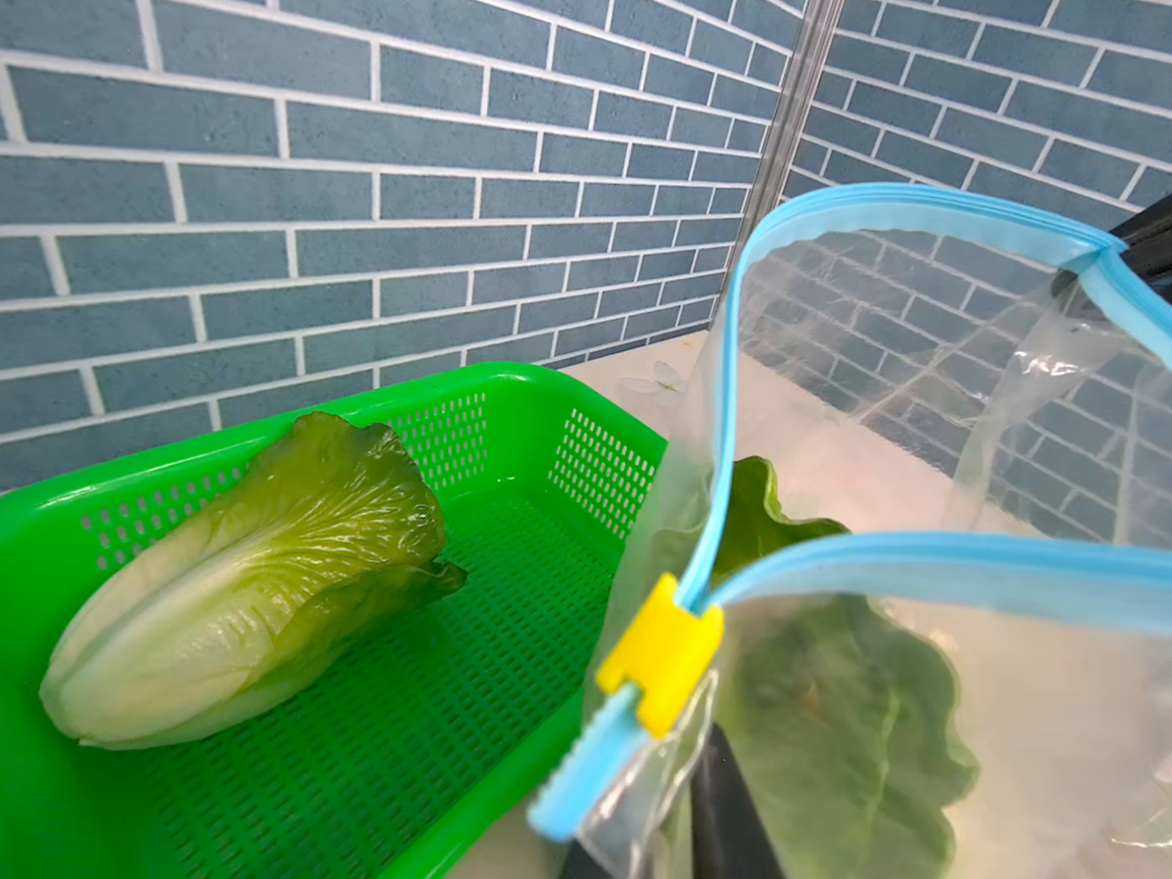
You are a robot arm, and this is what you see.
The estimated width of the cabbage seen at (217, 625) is 9.7 cm.
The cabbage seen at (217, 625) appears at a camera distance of 25.8 cm.
